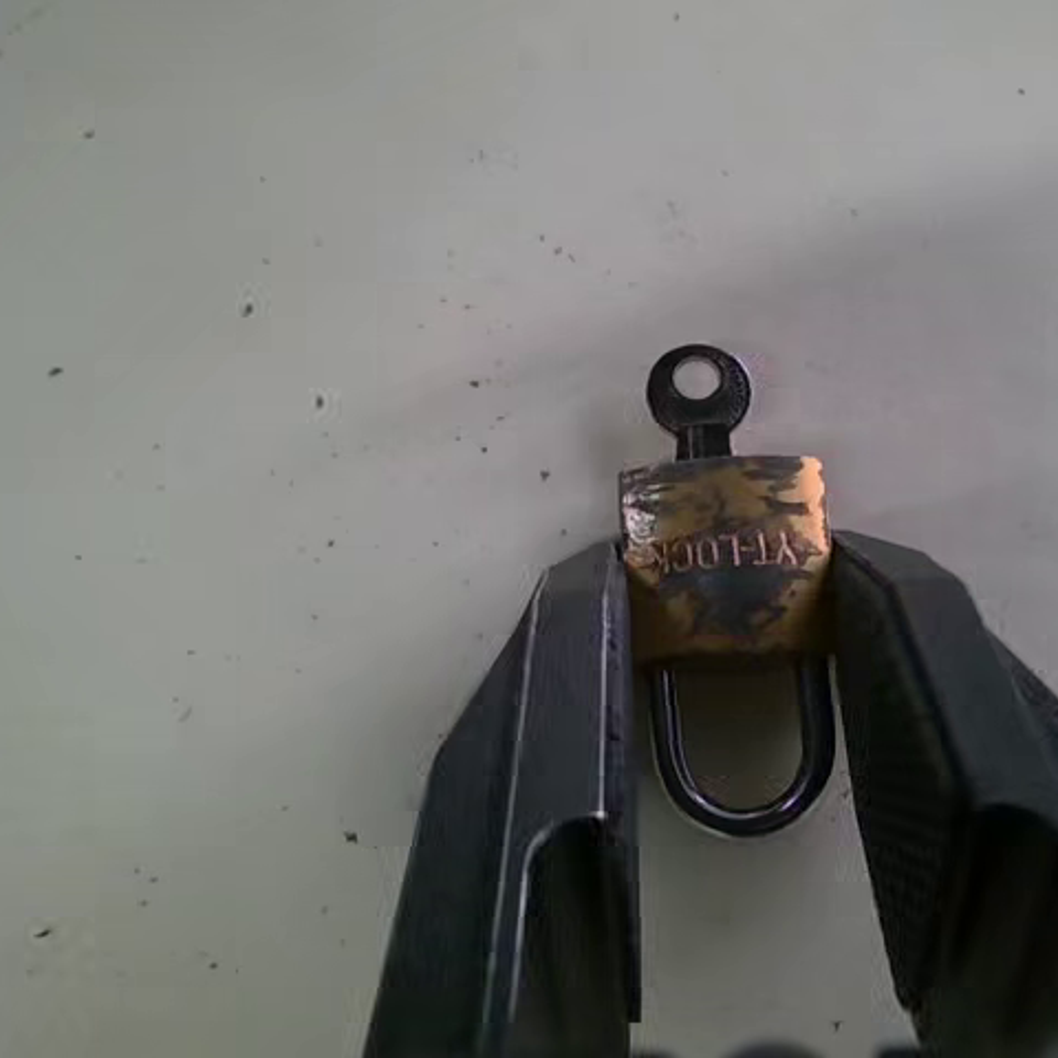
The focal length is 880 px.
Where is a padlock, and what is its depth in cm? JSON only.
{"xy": [726, 530], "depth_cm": 9.3}
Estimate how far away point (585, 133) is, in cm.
13.0
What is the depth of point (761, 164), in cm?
12.7
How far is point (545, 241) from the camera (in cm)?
12.5
